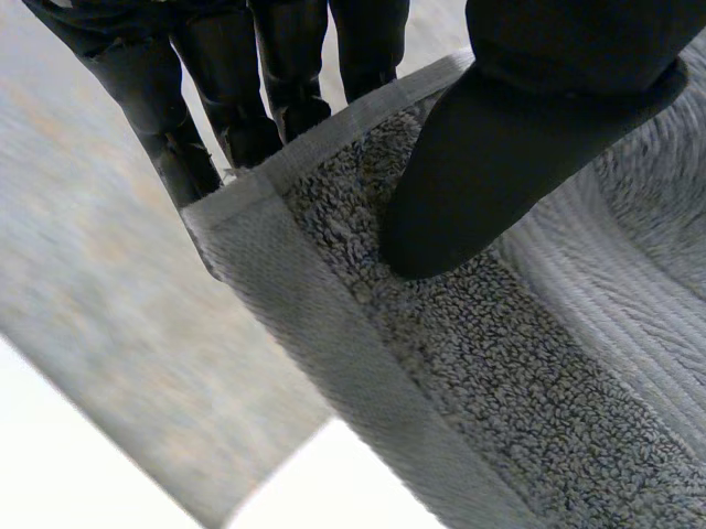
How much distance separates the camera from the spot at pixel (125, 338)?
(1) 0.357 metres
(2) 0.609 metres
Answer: (2)
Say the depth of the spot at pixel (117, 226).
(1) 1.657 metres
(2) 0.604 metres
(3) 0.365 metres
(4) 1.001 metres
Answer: (2)
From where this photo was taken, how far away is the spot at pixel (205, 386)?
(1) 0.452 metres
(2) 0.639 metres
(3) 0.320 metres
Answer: (2)
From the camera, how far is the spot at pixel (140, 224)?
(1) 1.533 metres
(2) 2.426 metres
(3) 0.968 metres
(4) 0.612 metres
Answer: (4)
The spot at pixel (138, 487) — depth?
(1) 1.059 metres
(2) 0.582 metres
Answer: (2)
